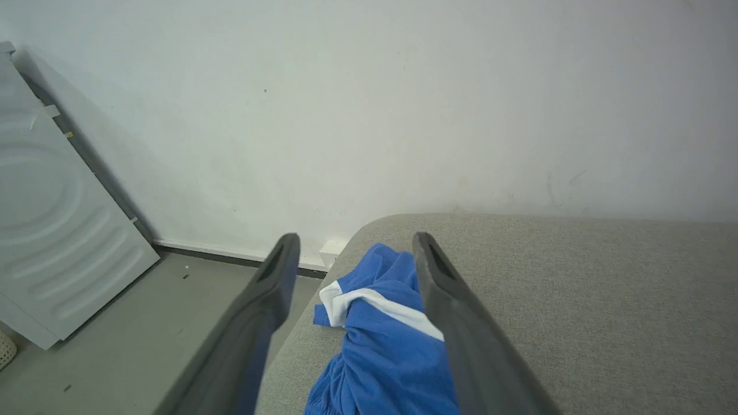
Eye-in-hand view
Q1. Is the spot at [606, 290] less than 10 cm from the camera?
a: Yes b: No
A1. b

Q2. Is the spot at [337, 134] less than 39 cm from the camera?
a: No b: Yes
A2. a

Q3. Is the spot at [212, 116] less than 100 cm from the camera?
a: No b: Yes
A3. b

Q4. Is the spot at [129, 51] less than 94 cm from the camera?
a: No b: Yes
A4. b

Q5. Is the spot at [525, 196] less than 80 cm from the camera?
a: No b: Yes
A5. b

